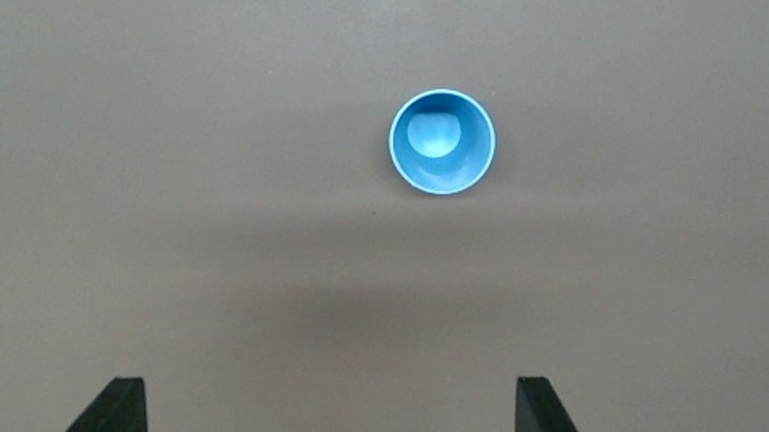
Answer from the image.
Does the robot need to move its hand up or down, as its camera sees things, to point at the blue cup? Reply in plain English.
Move up in the image.

What's the sideways correction so the jaws line up with the blue cup? Measure in centimetres. Reply in plain English.
7.2 cm to the right, roughly.

In the direction the gripper is pointing, how far off is the blue cup? Measure in centimetres. Reply in plain English.
41.6 cm from the fingertips.

